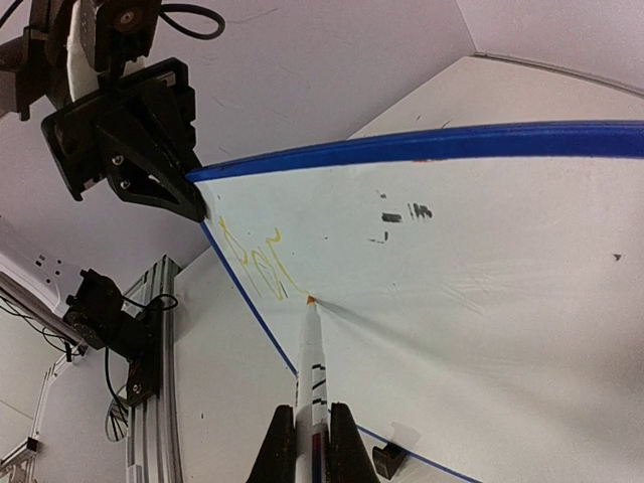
The point at 428,60 is how far from the white marker @ 313,352? (in centimetres) Number only.
63.2

Tell me how far it is between the point at 414,387 and the point at 265,250. (in centimetres) Number only.
9.3

The point at 316,261 is how far from the camera? (in centimetres) Number only.
13.2

How far into the scene is the white marker @ 313,352, counting from the camera? (in centimetres) Number only.
12.0

Depth order question: does the point at 397,265 come after the point at 265,250 going away from the camera? True or false?
false

Can you tell how far the point at 428,60 is from the camera? (in centimetres) Number only.
57.3

Work out whether the point at 414,387 or the point at 346,255 is the more distant one.
point at 414,387

